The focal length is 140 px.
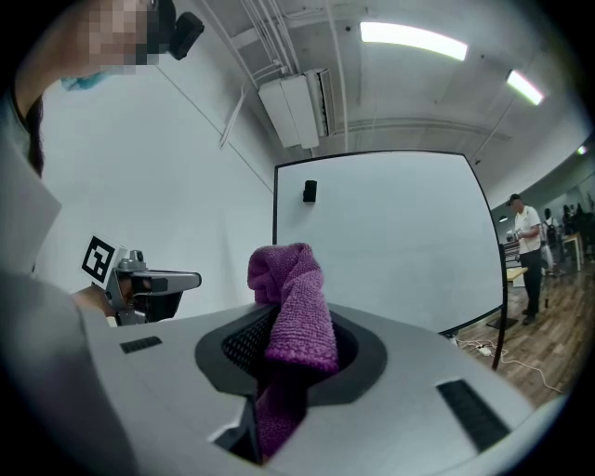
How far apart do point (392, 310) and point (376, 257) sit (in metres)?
0.218

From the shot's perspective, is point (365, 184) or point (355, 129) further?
point (355, 129)

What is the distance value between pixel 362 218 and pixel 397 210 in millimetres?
166

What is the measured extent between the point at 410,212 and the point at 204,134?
4.186ft

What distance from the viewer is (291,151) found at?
2282mm

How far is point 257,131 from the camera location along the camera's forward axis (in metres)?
1.496

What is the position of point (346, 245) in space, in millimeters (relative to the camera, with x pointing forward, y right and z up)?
(550, 208, -42)

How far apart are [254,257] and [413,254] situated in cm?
62.8

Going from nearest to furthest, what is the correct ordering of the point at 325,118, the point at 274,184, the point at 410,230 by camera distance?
the point at 410,230
the point at 274,184
the point at 325,118

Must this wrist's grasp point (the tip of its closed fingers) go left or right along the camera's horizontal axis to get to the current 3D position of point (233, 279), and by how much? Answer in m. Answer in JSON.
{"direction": "left", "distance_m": 0.433}

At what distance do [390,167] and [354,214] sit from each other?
318 millimetres

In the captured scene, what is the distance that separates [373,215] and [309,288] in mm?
584

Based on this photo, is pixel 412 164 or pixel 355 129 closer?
pixel 412 164

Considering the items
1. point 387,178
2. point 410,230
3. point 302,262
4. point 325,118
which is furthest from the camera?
point 325,118

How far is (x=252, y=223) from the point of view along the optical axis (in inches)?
49.04

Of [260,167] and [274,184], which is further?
[260,167]

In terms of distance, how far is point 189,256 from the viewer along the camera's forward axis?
633 mm

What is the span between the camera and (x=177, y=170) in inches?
22.45

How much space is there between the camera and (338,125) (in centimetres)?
189.5

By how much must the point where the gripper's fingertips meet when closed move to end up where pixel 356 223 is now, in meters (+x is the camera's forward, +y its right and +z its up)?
(0.452, 0.264, 0.103)

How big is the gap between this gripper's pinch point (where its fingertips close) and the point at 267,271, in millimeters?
29

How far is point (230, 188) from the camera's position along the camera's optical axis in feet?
3.236

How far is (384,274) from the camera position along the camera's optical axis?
0.486 metres

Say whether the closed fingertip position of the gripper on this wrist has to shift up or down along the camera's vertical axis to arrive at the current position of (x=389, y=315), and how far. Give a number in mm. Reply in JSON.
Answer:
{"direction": "down", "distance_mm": 259}

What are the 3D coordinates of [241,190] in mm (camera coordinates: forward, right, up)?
(1118, -457, 386)

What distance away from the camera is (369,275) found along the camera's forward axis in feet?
1.642

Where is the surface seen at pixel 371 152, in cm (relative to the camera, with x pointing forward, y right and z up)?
(60.8, 39.2, 42.5)
